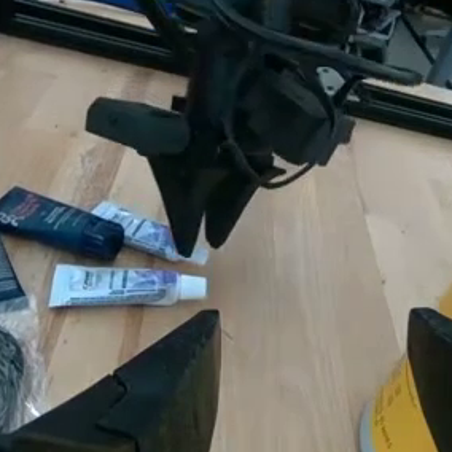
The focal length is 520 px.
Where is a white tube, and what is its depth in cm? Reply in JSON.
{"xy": [86, 287], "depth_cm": 33.7}
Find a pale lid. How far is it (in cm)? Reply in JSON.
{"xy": [191, 284], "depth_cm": 35.4}
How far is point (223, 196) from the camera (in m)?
0.371
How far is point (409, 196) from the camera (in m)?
0.551
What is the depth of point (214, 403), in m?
0.096
